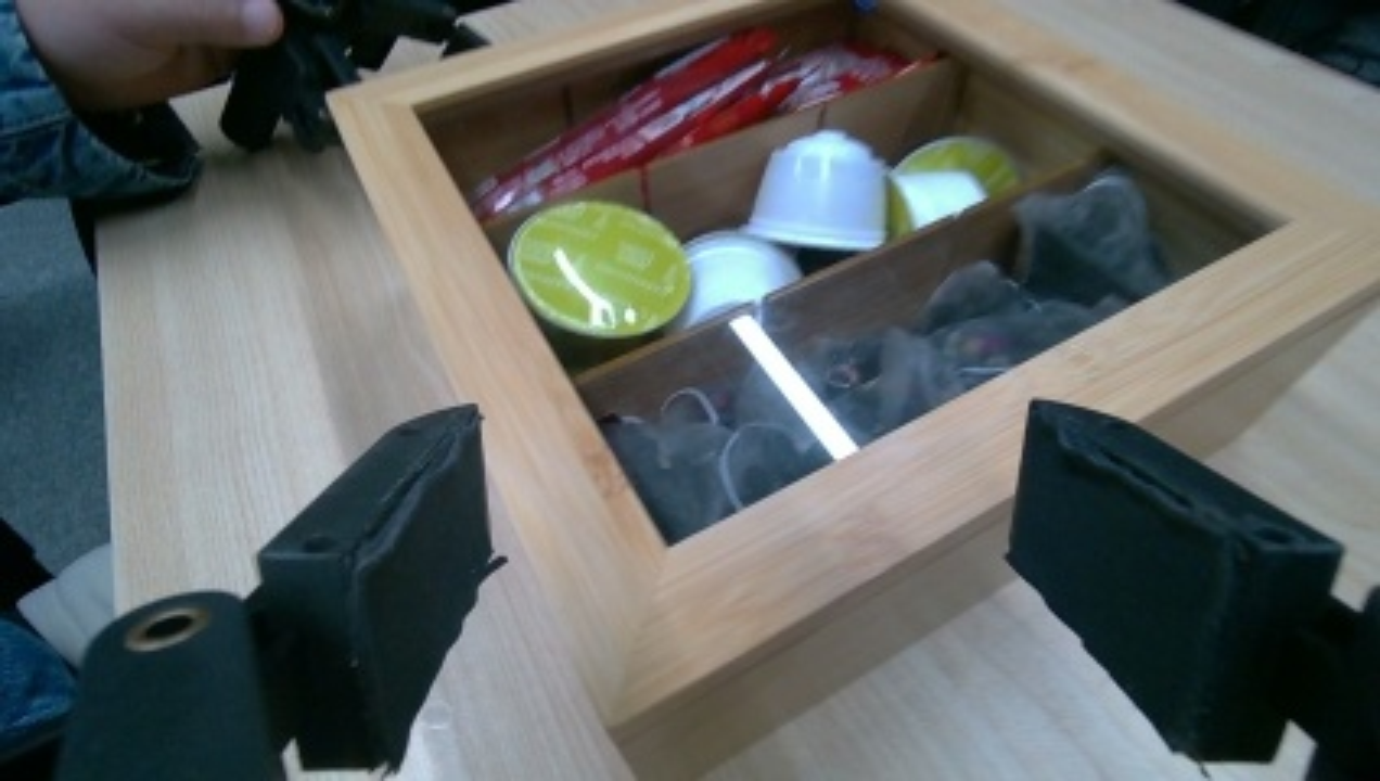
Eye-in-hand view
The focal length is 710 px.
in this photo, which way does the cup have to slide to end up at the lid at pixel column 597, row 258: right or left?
left
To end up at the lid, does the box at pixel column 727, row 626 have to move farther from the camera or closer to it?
farther
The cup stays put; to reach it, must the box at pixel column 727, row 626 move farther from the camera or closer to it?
farther
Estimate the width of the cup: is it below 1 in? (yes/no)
No.
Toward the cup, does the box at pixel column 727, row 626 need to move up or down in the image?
up
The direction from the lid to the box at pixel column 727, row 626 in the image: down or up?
down
